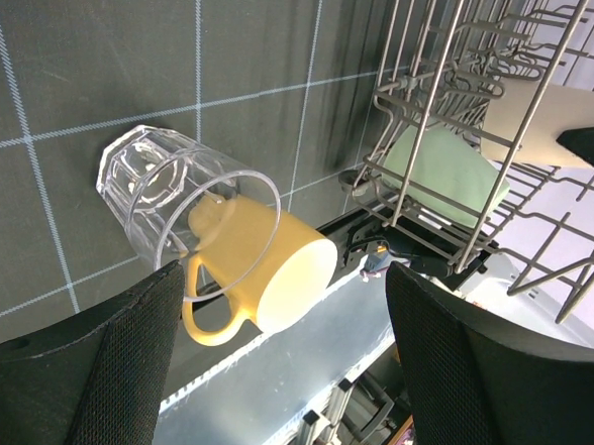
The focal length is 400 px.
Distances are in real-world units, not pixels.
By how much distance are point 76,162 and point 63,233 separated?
0.048 m

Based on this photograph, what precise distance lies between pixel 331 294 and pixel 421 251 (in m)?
0.148

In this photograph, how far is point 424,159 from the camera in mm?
370

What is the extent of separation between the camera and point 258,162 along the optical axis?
1.118ft

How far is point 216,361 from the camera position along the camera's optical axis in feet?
1.487

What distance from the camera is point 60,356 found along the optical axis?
6.7 centimetres

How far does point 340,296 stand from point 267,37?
0.437 meters

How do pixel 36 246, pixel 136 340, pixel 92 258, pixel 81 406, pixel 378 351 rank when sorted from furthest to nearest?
pixel 378 351, pixel 92 258, pixel 36 246, pixel 136 340, pixel 81 406

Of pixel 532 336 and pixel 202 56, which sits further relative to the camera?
pixel 202 56

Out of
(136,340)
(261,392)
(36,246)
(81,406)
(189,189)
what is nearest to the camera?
(81,406)

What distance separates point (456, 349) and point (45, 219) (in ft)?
0.772

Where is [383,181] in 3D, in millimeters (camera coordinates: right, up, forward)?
(93, 45, 431)

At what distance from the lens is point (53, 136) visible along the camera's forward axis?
0.211 meters

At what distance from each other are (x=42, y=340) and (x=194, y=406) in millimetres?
445

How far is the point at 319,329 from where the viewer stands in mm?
636

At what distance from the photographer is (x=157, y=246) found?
0.189m

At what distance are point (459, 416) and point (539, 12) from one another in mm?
640

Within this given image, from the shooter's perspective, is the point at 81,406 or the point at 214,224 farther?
the point at 214,224

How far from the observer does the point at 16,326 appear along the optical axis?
252mm

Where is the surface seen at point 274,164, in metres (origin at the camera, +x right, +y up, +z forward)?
(-0.021, 0.052, 0.356)

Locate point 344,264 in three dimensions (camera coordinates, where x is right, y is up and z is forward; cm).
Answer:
(6.9, -6.1, 57.1)

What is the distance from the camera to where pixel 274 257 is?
0.255 metres

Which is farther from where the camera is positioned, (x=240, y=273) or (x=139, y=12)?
(x=240, y=273)
